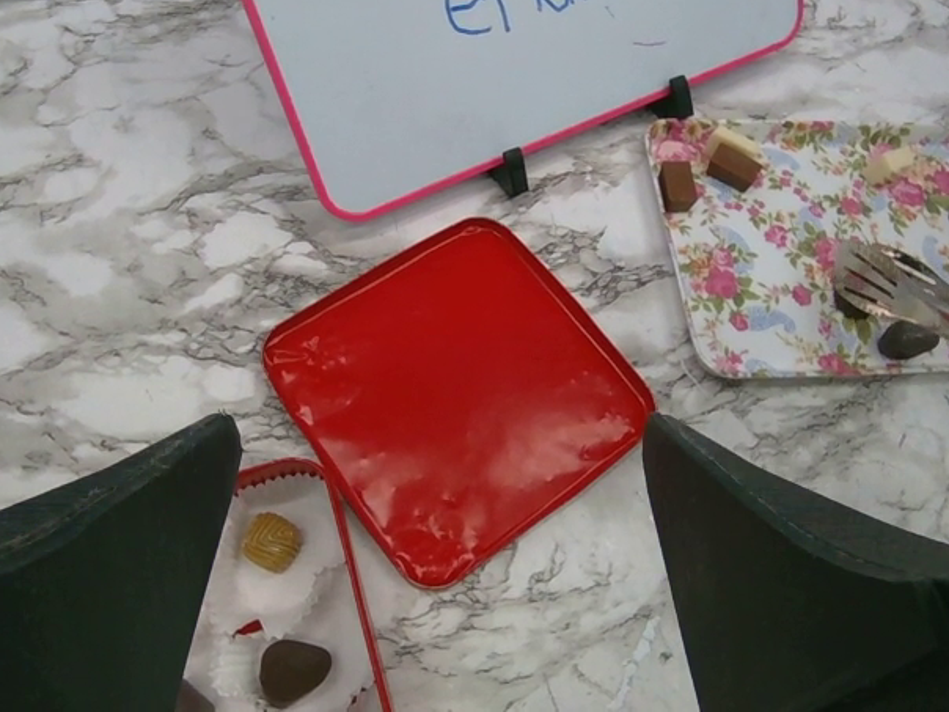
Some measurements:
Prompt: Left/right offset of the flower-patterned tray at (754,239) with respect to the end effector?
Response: Estimate: 0.213 m right.

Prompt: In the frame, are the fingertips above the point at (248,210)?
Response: No.

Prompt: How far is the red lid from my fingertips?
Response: Something like 0.264 m.

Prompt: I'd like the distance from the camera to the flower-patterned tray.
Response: 0.487 m or so.

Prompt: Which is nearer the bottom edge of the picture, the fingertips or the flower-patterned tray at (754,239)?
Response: The fingertips are closer to the bottom edge than the flower-patterned tray at (754,239).

